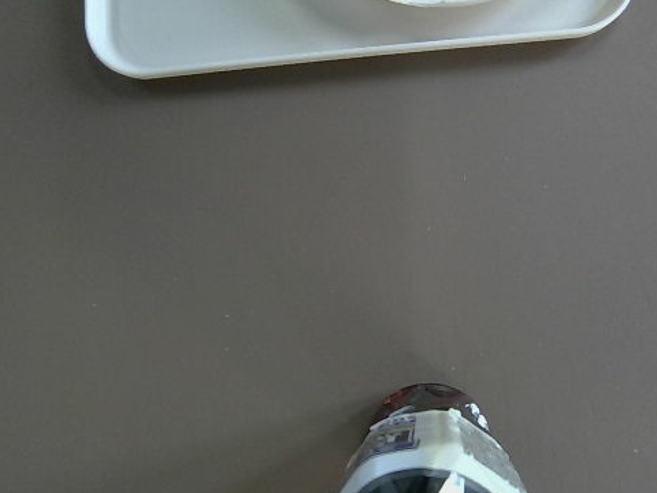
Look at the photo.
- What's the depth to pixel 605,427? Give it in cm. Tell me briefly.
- Around 31.4 centimetres.
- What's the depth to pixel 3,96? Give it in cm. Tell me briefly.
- Around 38.6 centimetres.
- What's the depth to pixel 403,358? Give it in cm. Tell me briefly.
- Around 33.3 centimetres.
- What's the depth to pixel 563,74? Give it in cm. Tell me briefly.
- Around 33.8 centimetres.
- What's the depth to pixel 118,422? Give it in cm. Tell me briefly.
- Around 35.3 centimetres.
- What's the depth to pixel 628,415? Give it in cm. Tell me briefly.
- Around 31.3 centimetres.
